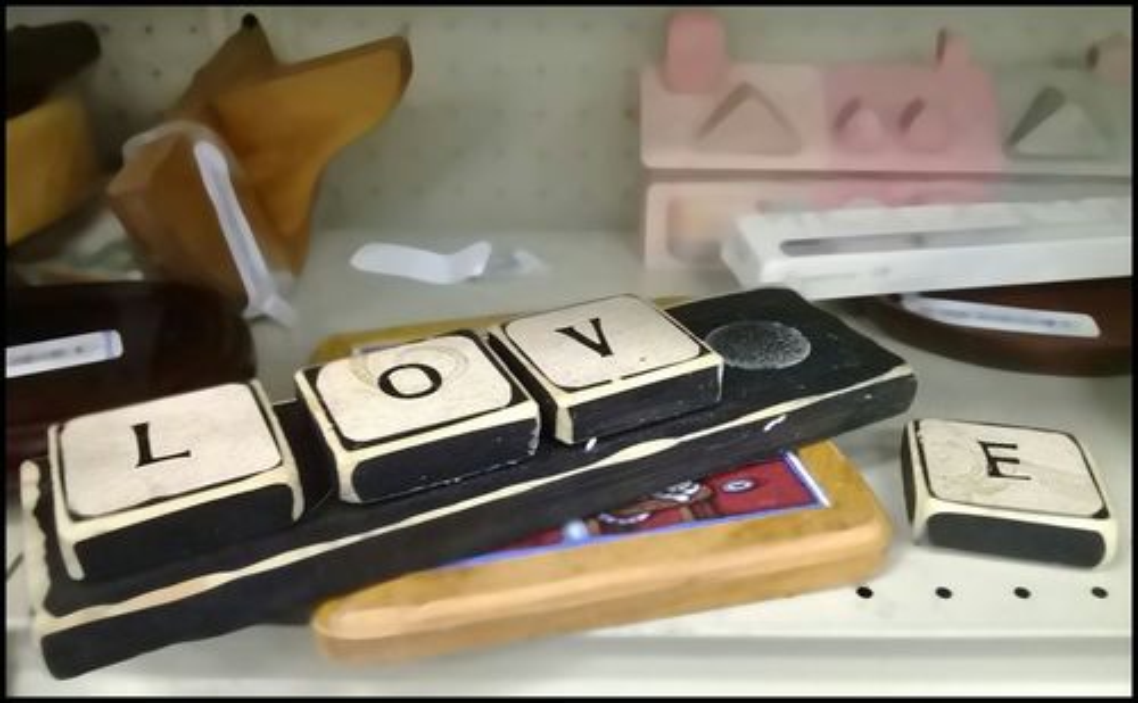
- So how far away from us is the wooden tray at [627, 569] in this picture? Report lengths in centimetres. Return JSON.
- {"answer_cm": 58.2}
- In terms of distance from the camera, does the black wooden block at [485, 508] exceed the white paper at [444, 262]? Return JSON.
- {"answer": false}
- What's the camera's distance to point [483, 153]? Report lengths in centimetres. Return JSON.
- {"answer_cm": 83.0}
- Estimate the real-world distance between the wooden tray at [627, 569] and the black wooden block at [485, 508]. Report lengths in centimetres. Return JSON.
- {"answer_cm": 4.8}
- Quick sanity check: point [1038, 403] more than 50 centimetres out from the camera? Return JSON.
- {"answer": true}
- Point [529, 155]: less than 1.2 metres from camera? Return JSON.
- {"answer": true}
